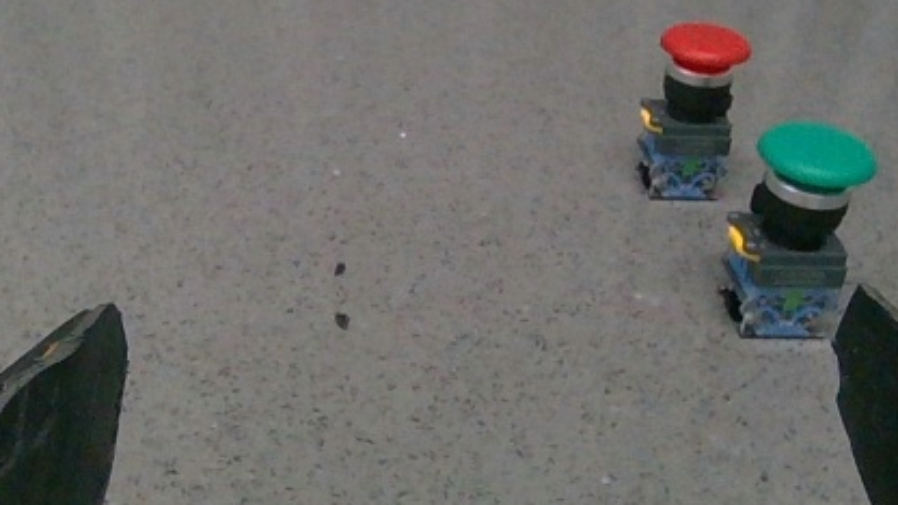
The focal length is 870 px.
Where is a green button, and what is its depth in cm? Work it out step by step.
Pixel: (817, 158)
Endpoints: (763, 158), (873, 158)
Size in pixels = 873 - 763 = 110 px
Actual size ≈ 3.6 cm
Distance from the camera = focal length × actual size / size in pixels = 870 × 3.6 / 110 = 28.5 cm
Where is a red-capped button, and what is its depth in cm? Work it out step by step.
Pixel: (702, 46)
Endpoints: (665, 49), (750, 49)
Size in pixels = 750 - 665 = 85 px
Actual size ≈ 3.5 cm
Distance from the camera = focal length × actual size / size in pixels = 870 × 3.5 / 85 = 35.8 cm
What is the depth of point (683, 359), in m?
0.309
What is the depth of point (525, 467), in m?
0.267
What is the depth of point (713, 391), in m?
0.295
